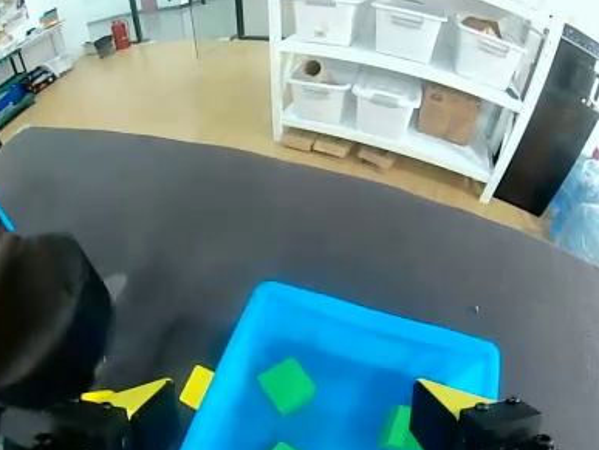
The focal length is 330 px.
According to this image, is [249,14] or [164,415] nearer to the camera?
[164,415]

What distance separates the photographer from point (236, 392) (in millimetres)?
189

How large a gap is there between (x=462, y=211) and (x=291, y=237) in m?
0.206

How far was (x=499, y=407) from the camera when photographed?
68mm

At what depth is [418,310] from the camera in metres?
0.274

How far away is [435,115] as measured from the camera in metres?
1.376

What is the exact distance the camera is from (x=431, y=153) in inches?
54.37

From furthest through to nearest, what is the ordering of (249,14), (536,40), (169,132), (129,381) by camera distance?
(249,14), (169,132), (536,40), (129,381)

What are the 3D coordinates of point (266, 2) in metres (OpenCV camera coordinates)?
(-0.319, -2.183, 2.625)

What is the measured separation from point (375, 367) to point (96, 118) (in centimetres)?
260.1

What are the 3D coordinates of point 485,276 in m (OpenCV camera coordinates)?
(0.192, 0.048, 0.297)

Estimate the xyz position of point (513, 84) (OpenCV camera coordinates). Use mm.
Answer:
(890, -640, 1086)

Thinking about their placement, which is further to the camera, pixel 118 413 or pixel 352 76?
pixel 352 76

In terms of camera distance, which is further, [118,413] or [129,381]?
[129,381]

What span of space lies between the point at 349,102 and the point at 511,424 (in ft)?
5.177

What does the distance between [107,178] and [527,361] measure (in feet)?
1.807

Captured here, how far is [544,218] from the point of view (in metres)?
1.331

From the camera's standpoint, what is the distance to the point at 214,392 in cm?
16.3

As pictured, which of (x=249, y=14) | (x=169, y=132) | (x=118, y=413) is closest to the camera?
(x=118, y=413)

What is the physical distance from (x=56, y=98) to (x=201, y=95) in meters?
1.967

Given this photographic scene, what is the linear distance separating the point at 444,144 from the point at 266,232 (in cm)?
137.6

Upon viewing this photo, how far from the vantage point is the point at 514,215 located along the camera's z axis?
1.340 metres

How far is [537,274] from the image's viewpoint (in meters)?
0.297
